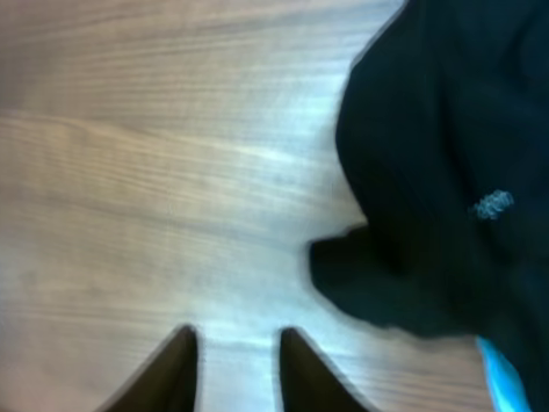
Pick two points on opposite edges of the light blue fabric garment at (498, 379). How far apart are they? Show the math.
Physical size ~ 2.2 cm
Edge pixels: (488, 383), (517, 374)
Apparent size = sqrt((517 - 488)**2 + (383 - 374)**2) = 30 px
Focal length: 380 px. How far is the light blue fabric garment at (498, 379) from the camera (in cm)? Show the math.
Depth = focal length * physical size / apparent size = 380 * 2.2 / 30 = 27.9 cm
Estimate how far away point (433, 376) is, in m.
0.30
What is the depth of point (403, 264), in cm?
28.6
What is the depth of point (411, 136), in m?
0.27
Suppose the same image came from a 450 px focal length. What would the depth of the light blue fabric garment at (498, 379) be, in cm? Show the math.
Depth = focal length * physical size / apparent size = 450 * 2.2 / 30 = 33.0 cm
